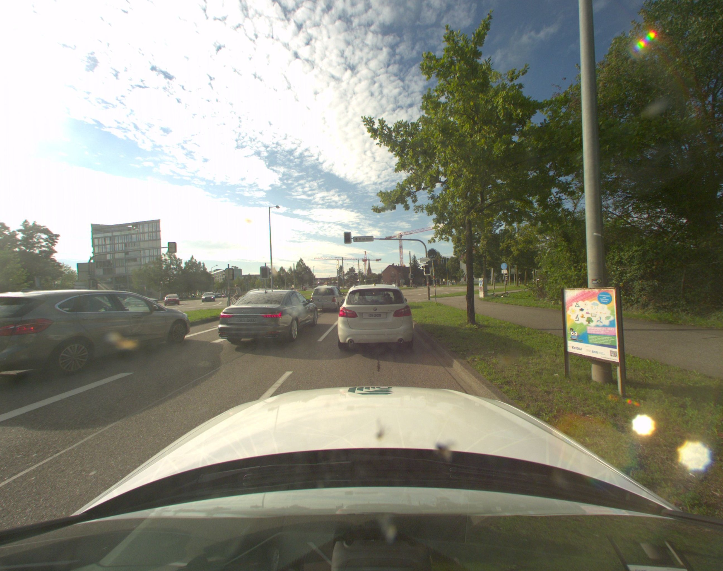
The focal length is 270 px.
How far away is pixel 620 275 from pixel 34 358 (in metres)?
14.5

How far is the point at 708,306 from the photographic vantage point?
6.55m

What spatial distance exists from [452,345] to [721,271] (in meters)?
6.55

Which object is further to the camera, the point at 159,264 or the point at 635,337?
the point at 159,264

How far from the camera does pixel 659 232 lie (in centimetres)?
807

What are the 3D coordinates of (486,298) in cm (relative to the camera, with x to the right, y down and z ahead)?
(827, 97, 1871)

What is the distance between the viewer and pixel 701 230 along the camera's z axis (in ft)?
23.4

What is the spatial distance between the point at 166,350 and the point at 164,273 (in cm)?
7883

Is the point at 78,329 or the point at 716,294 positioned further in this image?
the point at 716,294

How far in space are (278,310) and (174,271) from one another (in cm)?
7610

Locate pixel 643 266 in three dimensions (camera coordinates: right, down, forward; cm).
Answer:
(819, -49, 800)

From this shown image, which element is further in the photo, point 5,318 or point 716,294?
point 716,294

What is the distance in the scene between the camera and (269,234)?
2702 centimetres

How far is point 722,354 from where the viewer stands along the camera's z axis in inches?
168

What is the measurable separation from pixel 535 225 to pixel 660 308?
3932 millimetres

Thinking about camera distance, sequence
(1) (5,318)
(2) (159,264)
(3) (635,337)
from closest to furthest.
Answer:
(1) (5,318), (3) (635,337), (2) (159,264)

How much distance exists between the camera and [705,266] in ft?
21.9

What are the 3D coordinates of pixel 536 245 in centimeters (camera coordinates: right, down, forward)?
(692, -156, 1101)

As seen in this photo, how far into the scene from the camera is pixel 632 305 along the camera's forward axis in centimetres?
839

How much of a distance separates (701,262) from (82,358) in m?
13.9

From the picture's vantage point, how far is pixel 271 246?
89.1 ft

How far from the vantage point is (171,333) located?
24.1 ft

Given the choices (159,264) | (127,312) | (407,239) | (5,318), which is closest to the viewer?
(5,318)
